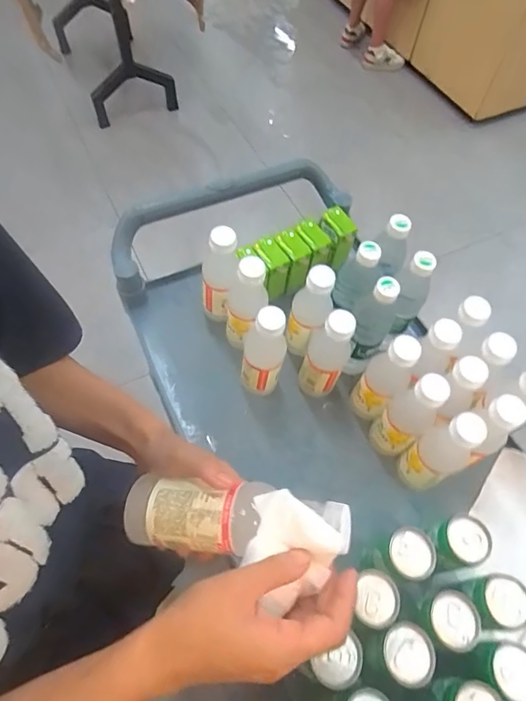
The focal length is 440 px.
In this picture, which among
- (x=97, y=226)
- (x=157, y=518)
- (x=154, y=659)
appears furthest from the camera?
(x=97, y=226)

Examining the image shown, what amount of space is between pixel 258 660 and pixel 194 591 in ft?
0.21

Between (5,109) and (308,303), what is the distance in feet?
5.43

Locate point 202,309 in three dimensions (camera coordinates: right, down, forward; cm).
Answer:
(-11.2, -7.6, 82.4)

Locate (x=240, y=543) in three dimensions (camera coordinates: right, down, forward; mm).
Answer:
(-20, 169, 388)

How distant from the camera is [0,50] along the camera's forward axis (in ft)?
5.57

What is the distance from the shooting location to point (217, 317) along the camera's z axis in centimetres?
80.8

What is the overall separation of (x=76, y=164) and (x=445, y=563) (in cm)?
198.9

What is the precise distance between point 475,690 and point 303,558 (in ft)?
0.92

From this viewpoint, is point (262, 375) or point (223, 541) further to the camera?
point (262, 375)

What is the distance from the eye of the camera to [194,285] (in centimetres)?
84.5

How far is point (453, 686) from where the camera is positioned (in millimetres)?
473

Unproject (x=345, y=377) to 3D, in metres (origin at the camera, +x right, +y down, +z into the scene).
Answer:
(0.146, 0.048, 0.790)

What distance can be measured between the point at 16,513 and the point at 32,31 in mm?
2244

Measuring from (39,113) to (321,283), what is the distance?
70.51 inches

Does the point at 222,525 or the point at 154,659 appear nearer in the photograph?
the point at 154,659

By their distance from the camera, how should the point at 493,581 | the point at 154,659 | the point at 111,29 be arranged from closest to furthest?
the point at 154,659 < the point at 493,581 < the point at 111,29

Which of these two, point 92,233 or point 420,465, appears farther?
point 92,233

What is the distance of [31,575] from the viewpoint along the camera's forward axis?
1.114 feet

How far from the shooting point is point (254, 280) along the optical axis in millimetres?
637

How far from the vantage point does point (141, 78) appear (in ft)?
7.84

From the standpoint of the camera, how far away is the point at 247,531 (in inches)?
15.25

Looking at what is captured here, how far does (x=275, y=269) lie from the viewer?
759mm
